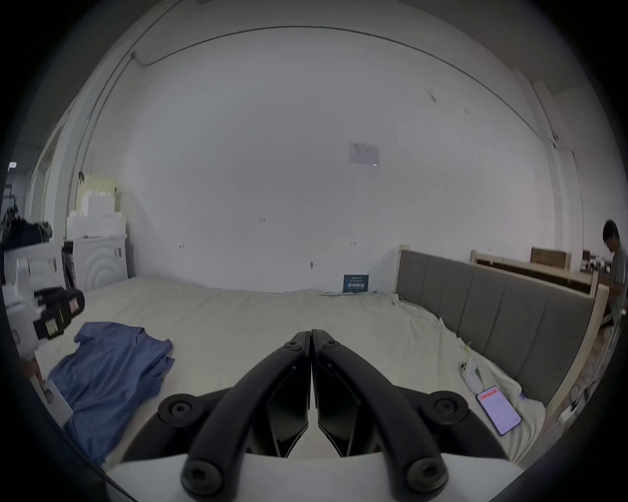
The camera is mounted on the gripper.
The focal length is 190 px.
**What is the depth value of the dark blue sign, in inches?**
Approx. 49.1 inches

